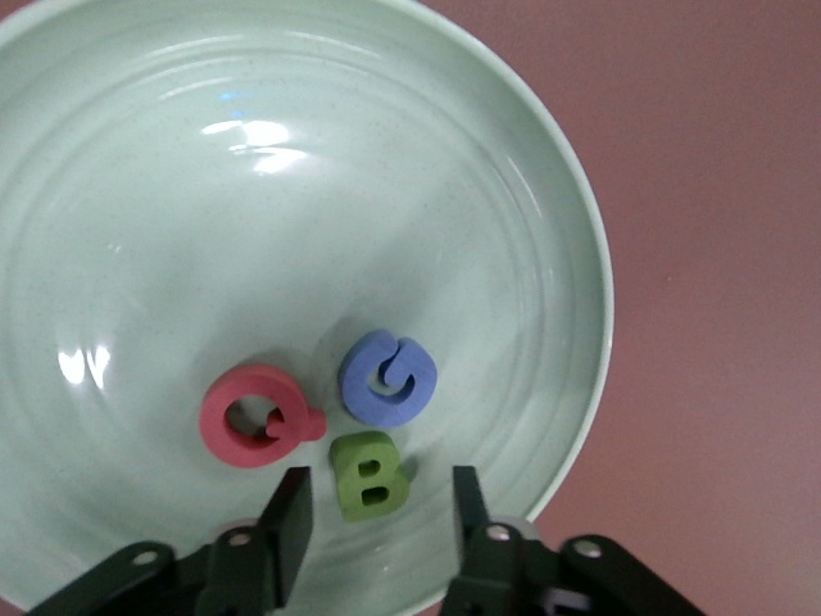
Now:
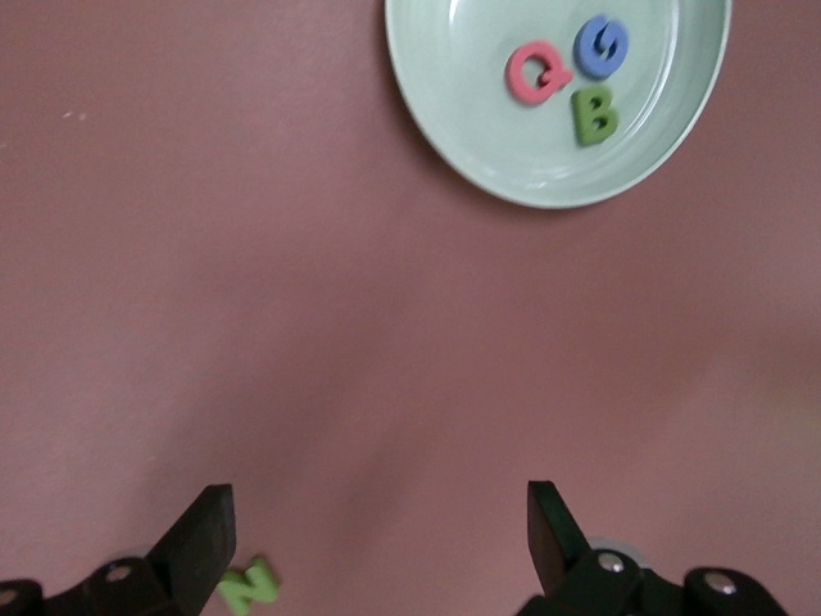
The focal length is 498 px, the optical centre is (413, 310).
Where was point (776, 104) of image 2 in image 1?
[676, 445]
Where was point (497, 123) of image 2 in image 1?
[183, 489]
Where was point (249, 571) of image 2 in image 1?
out of view
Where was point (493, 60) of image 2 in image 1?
[178, 391]
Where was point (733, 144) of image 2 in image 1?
[605, 497]
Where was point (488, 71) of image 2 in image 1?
[167, 408]
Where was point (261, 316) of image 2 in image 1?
out of view
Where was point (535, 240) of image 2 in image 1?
out of view
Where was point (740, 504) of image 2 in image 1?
out of view
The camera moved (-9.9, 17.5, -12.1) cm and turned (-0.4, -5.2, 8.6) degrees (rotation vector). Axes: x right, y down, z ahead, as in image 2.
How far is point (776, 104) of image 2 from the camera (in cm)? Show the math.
Same point in image 1: (676, 445)
Lens distortion: small
With the camera's turn undone = (676, 445) rotated by (0.4, 5.2, -8.6) degrees = (755, 402)
Disparity in y = 402 − 104 = 298 px
Pixels from centre = 402 − 310 = 92 px
Depth = (focal length × move down − pixels from centre × move ahead) / disparity = (498 × 17.5 − 92 × (-12.1)) / 298 = (8715 − (-1113.2)) / 298 = 9828.2 / 298 = 33.0 cm
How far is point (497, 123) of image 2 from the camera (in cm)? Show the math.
Same point in image 1: (183, 489)
Lens distortion: small
With the camera's turn undone = (183, 489) rotated by (0.4, 5.2, -8.6) degrees = (264, 507)
Disparity in y = 507 − 123 = 384 px
Pixels from centre = 507 − 310 = 197 px
Depth = (focal length × move down − pixels from centre × move ahead) / disparity = (498 × 17.5 − 197 × (-12.1)) / 384 = (8715 − (-2383.7)) / 384 = 11098.7 / 384 = 28.9 cm
